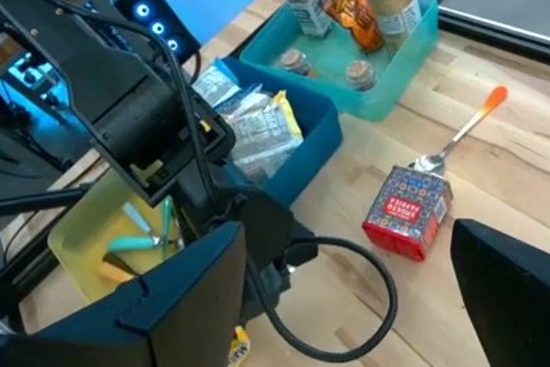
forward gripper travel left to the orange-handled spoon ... 37.7 cm
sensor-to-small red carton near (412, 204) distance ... 44.5 cm
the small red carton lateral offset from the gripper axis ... right 8.7 cm
